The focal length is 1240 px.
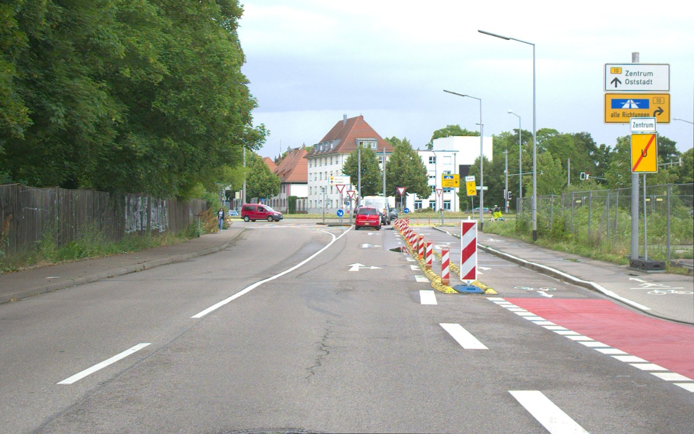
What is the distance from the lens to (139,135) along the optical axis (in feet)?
122

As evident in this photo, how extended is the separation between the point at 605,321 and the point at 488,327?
2.06m

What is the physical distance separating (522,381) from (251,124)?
1374 inches

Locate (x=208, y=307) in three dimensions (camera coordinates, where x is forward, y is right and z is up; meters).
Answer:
(17.37, -1.91, -1.32)

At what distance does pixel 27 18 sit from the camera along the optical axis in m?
22.4

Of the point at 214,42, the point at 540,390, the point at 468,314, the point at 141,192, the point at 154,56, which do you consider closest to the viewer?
the point at 540,390

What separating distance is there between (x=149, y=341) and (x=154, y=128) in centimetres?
2545

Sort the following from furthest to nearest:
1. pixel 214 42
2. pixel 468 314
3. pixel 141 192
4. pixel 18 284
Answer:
pixel 141 192, pixel 214 42, pixel 18 284, pixel 468 314

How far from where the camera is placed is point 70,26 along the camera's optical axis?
25.7 meters

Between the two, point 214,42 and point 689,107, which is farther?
point 214,42

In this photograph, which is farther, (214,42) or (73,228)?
(214,42)

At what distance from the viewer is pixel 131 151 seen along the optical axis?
37612 mm

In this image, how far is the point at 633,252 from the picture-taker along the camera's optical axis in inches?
1308

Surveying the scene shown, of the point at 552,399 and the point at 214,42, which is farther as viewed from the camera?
the point at 214,42

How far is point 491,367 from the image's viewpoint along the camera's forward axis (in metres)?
11.4

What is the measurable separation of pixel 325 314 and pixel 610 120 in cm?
1532

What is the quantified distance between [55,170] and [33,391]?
996 inches

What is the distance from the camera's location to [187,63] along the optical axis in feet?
122

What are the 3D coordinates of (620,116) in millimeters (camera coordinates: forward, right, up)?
(29838, 6645, 2299)

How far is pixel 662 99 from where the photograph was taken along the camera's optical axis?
2915cm

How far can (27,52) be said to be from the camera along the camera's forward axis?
22.3 meters

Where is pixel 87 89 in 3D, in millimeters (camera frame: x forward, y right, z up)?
(25521, -5294, 2527)

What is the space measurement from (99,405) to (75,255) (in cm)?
2331
